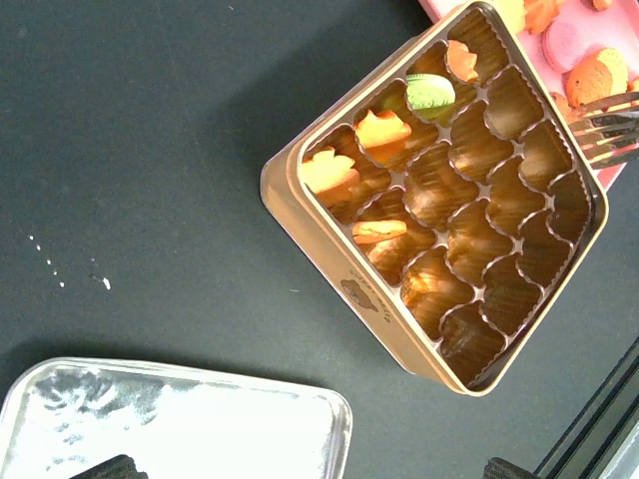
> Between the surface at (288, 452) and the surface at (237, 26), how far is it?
0.254 m
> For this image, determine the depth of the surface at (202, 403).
0.234 m
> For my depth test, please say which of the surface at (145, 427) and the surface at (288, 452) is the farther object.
the surface at (288, 452)
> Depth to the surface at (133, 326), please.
0.224 m
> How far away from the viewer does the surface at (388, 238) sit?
0.248 m
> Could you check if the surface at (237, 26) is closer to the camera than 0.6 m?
yes
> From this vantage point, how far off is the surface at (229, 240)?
0.248 m
